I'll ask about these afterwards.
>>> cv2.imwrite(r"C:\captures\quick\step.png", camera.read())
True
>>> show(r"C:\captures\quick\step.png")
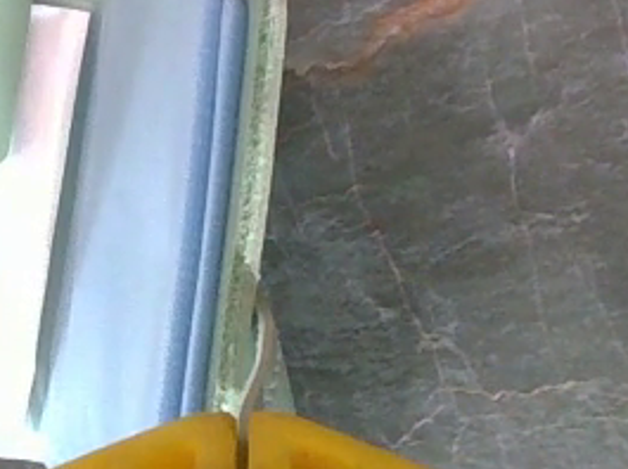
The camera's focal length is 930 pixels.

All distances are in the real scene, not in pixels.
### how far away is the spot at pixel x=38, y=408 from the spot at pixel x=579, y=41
4.9 inches

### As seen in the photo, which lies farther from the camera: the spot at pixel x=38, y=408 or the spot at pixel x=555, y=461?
The spot at pixel x=38, y=408

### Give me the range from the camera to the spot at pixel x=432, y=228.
5.9 inches

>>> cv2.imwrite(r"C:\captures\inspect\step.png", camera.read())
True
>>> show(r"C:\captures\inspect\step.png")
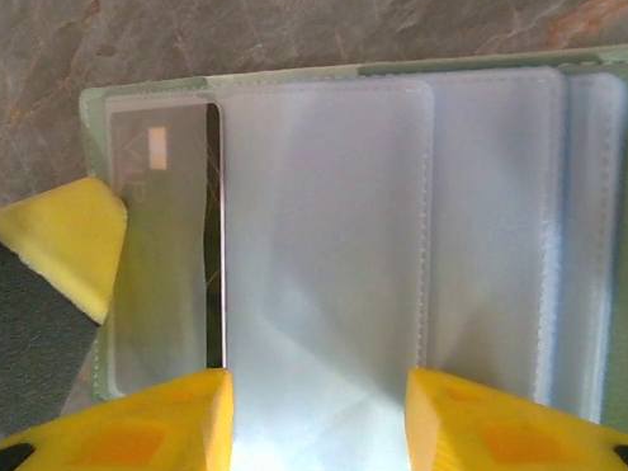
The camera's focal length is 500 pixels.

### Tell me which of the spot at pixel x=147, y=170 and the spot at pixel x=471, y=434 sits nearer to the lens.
The spot at pixel x=471, y=434

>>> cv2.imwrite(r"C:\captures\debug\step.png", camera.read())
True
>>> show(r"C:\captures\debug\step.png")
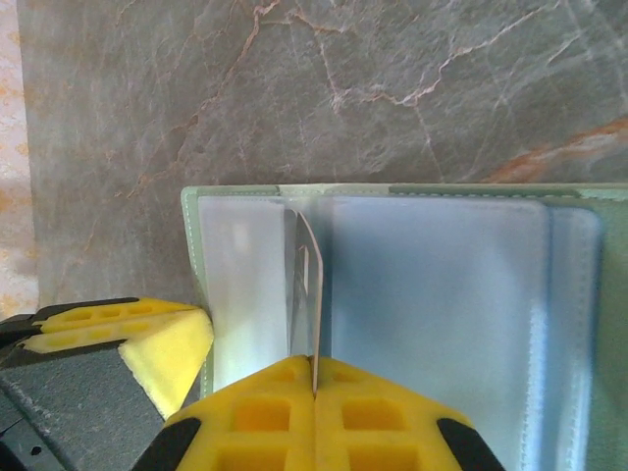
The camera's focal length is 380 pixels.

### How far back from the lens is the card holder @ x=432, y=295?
3.6 inches

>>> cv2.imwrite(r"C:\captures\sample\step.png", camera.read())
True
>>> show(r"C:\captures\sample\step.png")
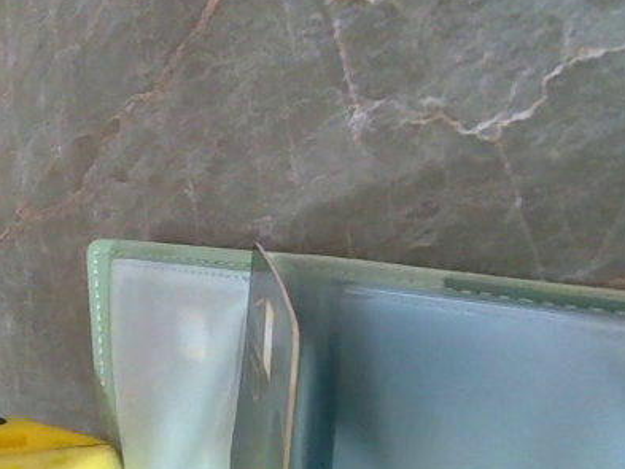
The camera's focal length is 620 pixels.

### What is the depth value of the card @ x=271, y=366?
4.4 inches

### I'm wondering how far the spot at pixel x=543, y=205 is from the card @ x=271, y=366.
2.1 inches

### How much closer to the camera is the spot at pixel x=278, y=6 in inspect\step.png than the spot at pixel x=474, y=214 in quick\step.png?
1.5 inches

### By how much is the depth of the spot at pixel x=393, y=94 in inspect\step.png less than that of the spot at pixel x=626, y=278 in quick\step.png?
1.7 inches

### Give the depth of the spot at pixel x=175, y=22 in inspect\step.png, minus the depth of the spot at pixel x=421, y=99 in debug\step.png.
1.2 inches

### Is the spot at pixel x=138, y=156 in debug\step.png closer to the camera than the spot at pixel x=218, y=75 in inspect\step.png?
No

